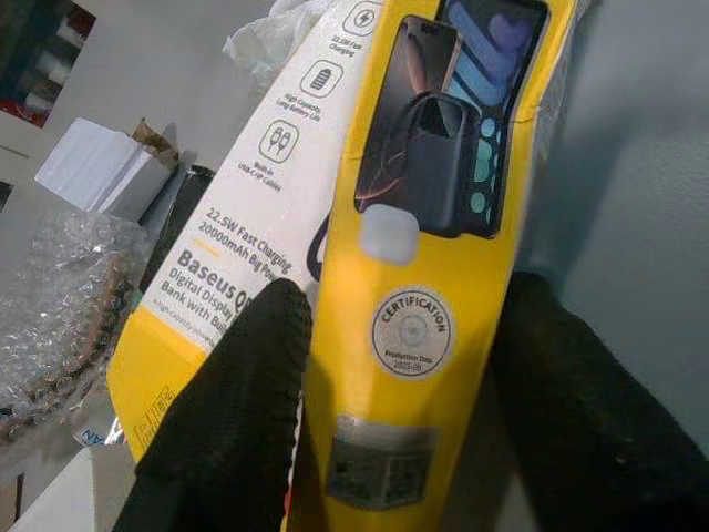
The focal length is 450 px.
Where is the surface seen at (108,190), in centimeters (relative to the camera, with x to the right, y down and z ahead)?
(-13.6, -4.1, 24.1)

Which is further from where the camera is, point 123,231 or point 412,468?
point 123,231

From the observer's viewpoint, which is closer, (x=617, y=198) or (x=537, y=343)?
(x=537, y=343)

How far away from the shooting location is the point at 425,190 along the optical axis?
3.16 inches

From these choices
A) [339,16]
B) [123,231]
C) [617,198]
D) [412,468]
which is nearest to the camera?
[412,468]

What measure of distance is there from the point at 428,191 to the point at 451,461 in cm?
4.7

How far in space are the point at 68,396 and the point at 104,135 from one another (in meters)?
0.14

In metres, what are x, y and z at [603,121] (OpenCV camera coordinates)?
(0.057, -0.034, 0.105)

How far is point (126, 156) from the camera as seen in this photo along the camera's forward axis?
0.782 ft

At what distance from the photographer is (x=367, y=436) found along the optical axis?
0.07 metres

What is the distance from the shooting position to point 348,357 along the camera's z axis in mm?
77

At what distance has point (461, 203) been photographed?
0.08 meters

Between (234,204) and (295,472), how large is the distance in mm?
79

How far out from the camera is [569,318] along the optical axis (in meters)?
0.08

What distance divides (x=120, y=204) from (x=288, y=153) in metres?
0.15

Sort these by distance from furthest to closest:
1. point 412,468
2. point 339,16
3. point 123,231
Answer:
point 123,231 > point 339,16 > point 412,468

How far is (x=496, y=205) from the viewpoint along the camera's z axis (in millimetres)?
81

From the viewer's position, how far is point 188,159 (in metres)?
0.25

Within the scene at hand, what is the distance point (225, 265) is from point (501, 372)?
8.0cm

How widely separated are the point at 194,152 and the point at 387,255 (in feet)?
0.68

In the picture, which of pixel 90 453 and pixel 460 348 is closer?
pixel 460 348

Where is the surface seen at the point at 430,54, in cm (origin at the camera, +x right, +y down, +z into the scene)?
(1.4, -4.1, 8.6)

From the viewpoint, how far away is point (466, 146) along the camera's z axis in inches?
3.22
